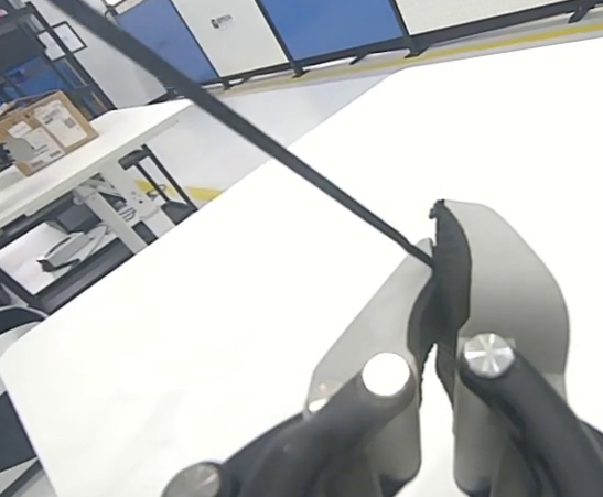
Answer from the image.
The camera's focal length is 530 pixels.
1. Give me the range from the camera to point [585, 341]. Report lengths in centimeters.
19.6 cm.
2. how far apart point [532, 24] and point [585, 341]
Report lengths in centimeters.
272.8 cm.
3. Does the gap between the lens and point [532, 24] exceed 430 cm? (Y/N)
N.
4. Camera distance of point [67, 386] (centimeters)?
42.1 cm.
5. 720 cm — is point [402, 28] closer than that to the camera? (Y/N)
Y.
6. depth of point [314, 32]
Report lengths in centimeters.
346.7 cm.
